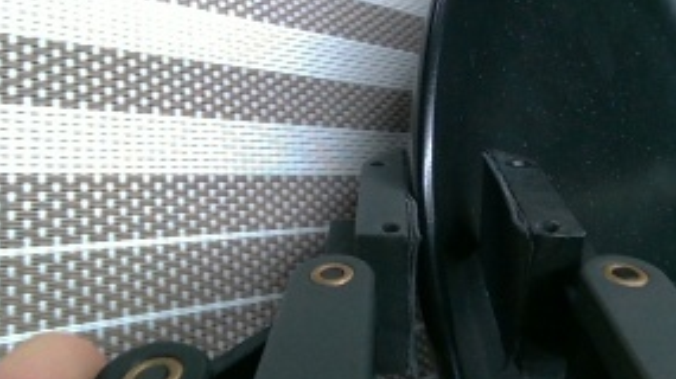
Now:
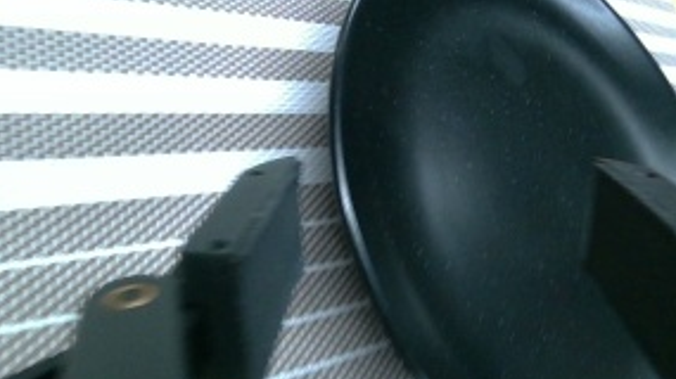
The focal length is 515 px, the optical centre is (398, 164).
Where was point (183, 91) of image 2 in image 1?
[153, 19]
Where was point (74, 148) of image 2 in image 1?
out of view
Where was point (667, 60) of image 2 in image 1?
out of view
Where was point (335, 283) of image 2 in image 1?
hidden
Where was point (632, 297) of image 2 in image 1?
on the gripper
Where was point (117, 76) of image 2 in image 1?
out of view
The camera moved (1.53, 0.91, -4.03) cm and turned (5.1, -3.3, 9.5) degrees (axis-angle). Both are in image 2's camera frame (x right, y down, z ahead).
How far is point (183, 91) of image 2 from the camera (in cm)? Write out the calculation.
In image 1: (153, 19)
Lens distortion: small
Without the rotation = (153, 19) rotated by (-5.1, 3.3, -9.5) degrees = (176, 108)
Disparity in y = 108 - 91 = 17 px
Pixels from centre = 108 - 164 = -56 px
Depth = (focal length * move down - pixels from centre * move ahead) / disparity = (515 * 0.91 - (-56) * (-4.03)) / 17 = (468.65 - 225.68) / 17 = 242.97 / 17 = 14.3 cm
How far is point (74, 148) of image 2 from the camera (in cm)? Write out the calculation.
In image 1: out of view, so can't triangulate
Depth by eye ~ 12.2 cm
